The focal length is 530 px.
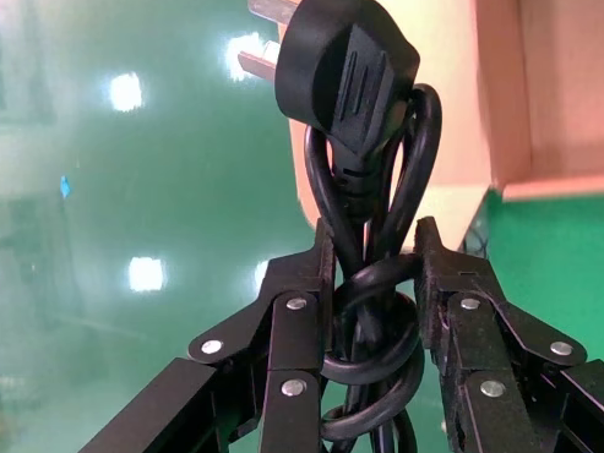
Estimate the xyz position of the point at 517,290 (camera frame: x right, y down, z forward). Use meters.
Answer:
(0.141, 0.042, 0.336)

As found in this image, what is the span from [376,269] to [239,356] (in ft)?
0.165

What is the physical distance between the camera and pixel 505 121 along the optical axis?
30.7 cm

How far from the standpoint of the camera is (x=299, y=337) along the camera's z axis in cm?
11.1

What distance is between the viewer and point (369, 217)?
0.152 m

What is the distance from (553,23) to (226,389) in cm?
29.7

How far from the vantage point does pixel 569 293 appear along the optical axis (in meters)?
0.314

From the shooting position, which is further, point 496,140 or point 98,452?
point 496,140

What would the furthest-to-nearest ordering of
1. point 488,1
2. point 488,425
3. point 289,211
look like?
1. point 289,211
2. point 488,1
3. point 488,425

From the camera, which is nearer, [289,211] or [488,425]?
[488,425]

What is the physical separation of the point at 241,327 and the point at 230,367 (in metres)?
0.011

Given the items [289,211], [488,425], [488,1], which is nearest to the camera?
[488,425]

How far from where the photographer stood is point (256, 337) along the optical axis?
0.117m

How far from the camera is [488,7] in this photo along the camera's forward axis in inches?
11.80

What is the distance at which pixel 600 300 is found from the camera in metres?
0.302

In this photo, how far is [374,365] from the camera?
15.1 centimetres

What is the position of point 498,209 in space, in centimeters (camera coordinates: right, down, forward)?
(12.8, -1.1, 33.8)

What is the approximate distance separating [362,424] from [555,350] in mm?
68

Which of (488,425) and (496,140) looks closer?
(488,425)

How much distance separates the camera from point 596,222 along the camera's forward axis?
0.297 meters

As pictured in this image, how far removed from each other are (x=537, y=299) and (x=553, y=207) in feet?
0.198

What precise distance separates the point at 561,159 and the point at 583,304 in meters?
0.089

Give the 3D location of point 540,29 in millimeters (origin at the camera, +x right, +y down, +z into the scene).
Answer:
(144, -119, 310)
